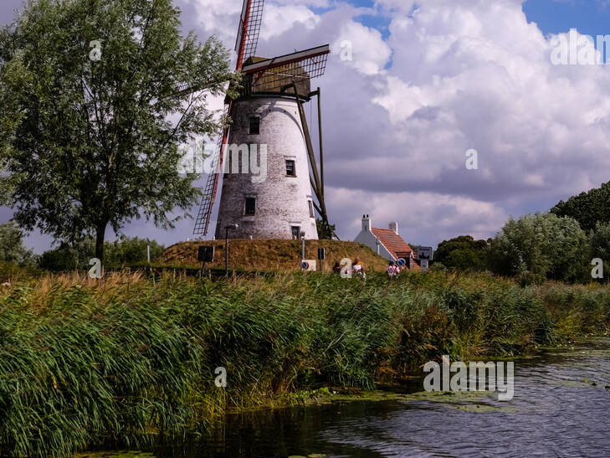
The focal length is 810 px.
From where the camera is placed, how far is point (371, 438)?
1304cm

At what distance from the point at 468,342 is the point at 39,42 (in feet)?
64.3

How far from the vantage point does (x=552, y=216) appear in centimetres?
6336

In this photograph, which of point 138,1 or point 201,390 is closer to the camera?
point 201,390

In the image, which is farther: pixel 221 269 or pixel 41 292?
pixel 221 269

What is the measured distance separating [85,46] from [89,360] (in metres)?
22.6

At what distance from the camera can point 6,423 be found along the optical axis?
946 centimetres

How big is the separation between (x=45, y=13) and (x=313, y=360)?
2073 centimetres

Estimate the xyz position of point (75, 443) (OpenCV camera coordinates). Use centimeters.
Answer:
(-309, 289, 1073)

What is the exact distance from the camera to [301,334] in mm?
16623

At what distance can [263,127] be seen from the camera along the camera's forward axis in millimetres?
47004

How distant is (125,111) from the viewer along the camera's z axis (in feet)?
102

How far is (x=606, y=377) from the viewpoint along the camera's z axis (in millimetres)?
21321

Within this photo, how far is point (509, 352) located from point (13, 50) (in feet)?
72.3

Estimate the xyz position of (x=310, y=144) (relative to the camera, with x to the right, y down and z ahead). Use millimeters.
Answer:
(278, -5237, 50107)

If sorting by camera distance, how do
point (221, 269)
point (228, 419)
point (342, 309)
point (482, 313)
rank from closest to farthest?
point (228, 419) < point (342, 309) < point (482, 313) < point (221, 269)

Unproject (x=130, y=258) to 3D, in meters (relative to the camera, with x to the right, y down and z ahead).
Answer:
(-11.19, 1.89, 51.19)

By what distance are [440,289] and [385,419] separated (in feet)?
38.0

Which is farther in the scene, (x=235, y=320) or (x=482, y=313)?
(x=482, y=313)

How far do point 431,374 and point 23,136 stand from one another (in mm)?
19308

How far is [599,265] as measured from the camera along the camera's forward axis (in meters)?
55.2

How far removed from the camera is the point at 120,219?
32.2m

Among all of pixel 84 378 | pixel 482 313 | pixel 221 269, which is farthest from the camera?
pixel 221 269
